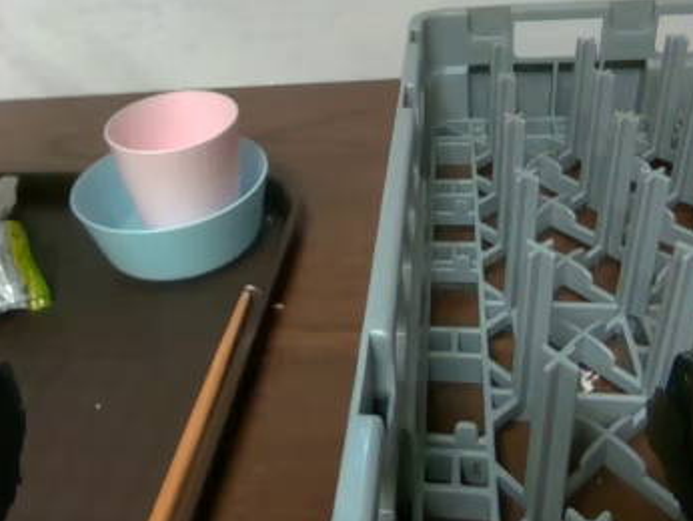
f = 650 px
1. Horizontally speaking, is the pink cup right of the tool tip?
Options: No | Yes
No
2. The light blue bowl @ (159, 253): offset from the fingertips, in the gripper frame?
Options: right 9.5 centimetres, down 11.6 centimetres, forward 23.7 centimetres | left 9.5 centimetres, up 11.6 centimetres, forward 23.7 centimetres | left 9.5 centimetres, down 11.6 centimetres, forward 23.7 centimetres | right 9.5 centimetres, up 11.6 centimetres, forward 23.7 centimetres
left 9.5 centimetres, down 11.6 centimetres, forward 23.7 centimetres
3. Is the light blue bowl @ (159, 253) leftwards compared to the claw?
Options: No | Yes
Yes
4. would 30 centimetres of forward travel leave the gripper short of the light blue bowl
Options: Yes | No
No
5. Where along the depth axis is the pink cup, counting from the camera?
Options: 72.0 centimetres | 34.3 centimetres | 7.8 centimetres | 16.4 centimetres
34.3 centimetres
